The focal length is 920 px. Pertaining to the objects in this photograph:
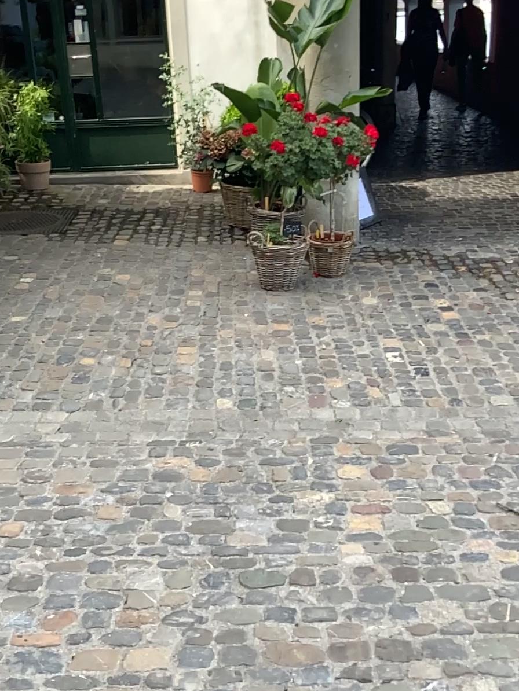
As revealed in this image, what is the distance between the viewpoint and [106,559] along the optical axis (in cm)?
280

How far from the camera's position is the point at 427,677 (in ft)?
7.51

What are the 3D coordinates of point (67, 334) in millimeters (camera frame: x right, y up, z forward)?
(-993, 58, 4835)

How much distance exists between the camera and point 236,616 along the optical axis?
2.54 meters

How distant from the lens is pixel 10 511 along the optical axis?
10.1 feet

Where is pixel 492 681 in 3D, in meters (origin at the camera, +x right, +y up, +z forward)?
(0.58, -0.83, 2.27)

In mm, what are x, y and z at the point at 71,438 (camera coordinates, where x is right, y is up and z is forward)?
(-727, -361, 3630)

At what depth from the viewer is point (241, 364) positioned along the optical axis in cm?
441

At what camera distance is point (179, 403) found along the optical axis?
396cm

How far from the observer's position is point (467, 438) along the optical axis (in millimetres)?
3621

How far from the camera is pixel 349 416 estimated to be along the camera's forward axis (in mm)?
3831

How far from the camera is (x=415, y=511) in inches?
121
